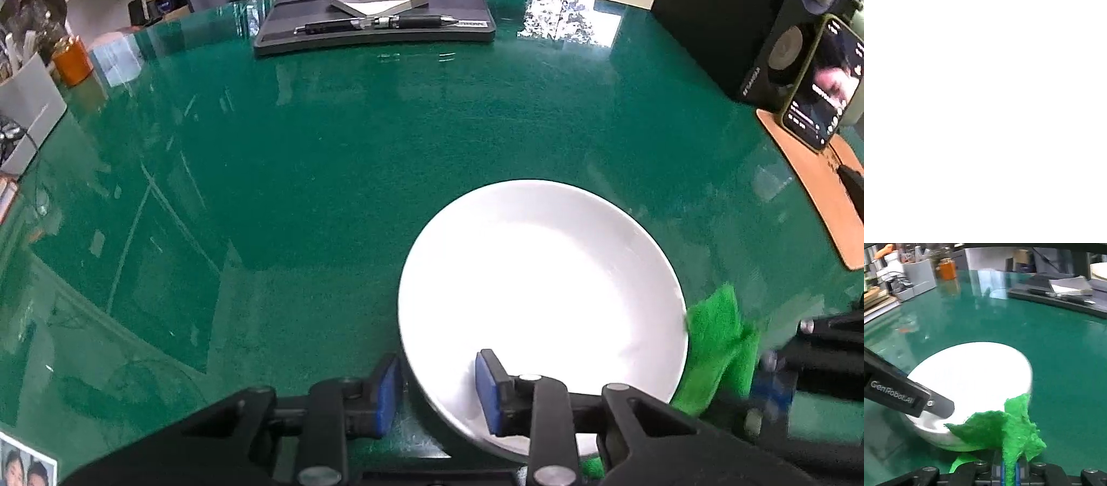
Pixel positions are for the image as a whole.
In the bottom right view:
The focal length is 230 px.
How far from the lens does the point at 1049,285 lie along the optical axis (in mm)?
483

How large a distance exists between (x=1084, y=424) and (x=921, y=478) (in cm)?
17.6

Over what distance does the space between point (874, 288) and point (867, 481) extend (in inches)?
22.15

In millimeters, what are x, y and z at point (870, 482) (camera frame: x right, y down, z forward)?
(-119, 113, 194)

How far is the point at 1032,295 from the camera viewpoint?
1.485 feet

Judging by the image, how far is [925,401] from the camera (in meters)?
0.15

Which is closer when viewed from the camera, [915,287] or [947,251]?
[915,287]

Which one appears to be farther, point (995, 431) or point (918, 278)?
point (918, 278)

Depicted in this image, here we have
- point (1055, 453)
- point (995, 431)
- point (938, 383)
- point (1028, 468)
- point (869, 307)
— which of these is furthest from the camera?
point (869, 307)

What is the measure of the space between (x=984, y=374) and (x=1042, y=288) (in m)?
0.32

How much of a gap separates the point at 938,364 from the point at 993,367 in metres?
0.06

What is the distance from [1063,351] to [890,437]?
241mm

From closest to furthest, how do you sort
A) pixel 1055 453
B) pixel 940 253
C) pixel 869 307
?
1. pixel 1055 453
2. pixel 869 307
3. pixel 940 253

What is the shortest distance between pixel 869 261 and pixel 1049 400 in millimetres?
1328

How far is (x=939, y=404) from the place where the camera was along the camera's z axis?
0.622 ft

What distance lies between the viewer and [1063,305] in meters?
0.41

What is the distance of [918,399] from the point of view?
5.86 inches

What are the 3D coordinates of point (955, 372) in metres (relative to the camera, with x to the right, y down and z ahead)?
(-0.031, 0.008, 0.240)

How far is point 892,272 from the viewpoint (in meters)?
0.66

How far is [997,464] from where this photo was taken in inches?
4.07

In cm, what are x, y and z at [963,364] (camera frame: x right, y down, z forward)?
(-2.3, 0.0, 24.0)

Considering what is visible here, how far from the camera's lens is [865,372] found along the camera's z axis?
0.12 m

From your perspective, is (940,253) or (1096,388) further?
(940,253)
